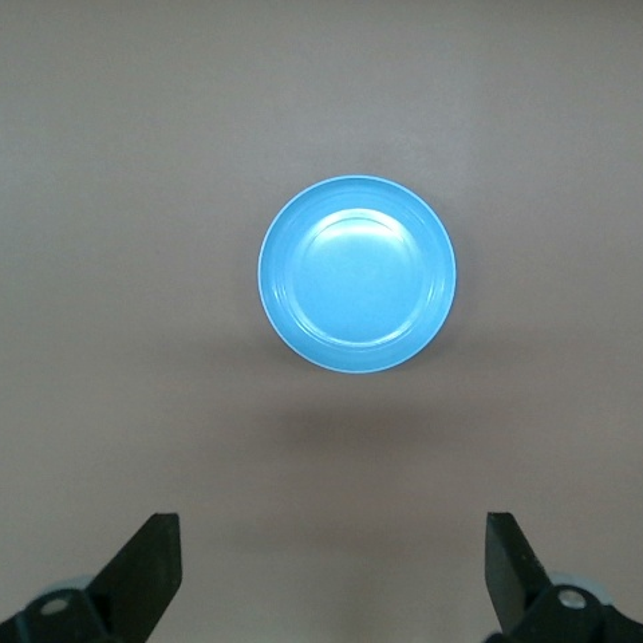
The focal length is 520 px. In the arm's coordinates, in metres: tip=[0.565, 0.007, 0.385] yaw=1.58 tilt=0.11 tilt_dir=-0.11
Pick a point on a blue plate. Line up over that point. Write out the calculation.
Blue plate: at (355, 260)
Where the gripper would land: (361, 315)
Offset right in the image ~ -0.004 m
Offset up in the image ~ 0.056 m
Image right, in the arm's axes = (cos(yaw), sin(yaw)) = (cos(1.58), sin(1.58)) = (-0.009, 1.000)
Image up, in the arm's axes = (-sin(yaw), cos(yaw)) = (-1.000, -0.009)
Move = offset right * image right + offset up * image up = -0.004 * (-0.009, 1.000) + 0.056 * (-1.000, -0.009) = (-0.056, -0.005) m
New position = tip + move = (0.565, 0.007) + (-0.056, -0.005) = (0.509, 0.002) m
Length of the move = sqrt((-0.056)**2 + (-0.005)**2) = 0.056 m
Lined up to begin with (within 0.02 m)? 0.056 >= 0.02, so no
